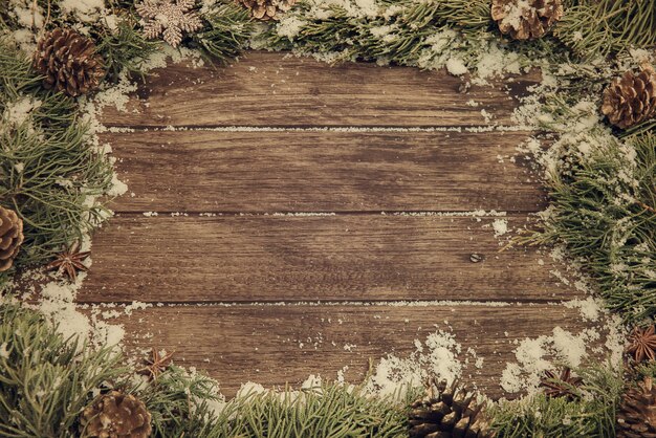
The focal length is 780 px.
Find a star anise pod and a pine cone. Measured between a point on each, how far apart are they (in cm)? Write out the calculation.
Star anise pod: pixel (69, 262), depth ≈ 68.5 cm
Pine cone: pixel (68, 62), depth ≈ 68.4 cm
Gap in the image plane ≈ 17.6 cm
Depth gap = 68.5 - 68.4 = 0.1 cm
Distance = √(gap in the image plane² + depth gap²) = √(17.6² + 0.1²) = 17.6 cm
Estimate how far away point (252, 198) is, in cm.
71.3
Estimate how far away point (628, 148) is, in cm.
71.2
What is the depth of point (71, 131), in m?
0.696
